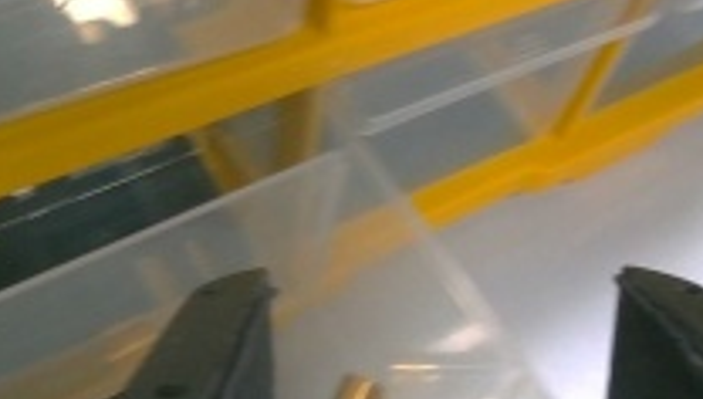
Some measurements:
Judging from the image, how far is point (653, 126) from point (697, 86) in m?
0.037m
dist point (684, 32) to point (258, 214) in m?
0.206m
the camera and point (474, 322) more than 0.06m apart?
yes
